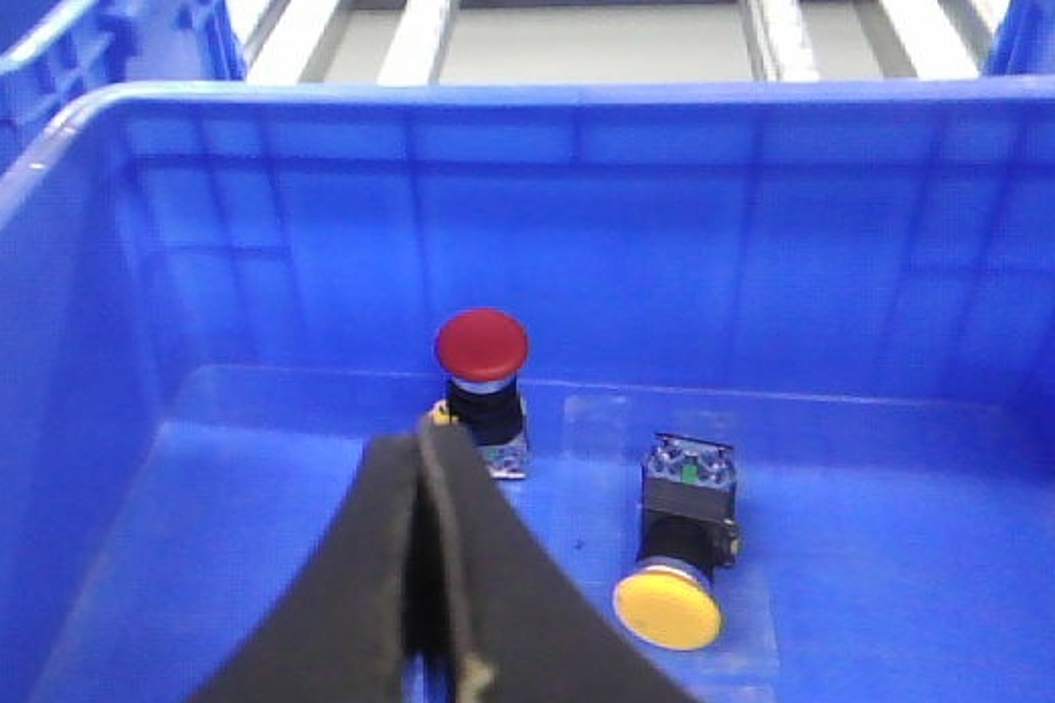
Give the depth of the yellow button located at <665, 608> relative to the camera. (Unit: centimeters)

Somewhere near 35.0 cm.

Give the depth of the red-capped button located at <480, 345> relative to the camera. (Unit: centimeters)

Somewhere near 39.1 cm.

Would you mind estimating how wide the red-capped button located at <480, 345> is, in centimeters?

I'd put it at 3.6 cm.

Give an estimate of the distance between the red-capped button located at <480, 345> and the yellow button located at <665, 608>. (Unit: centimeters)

~11.4 cm

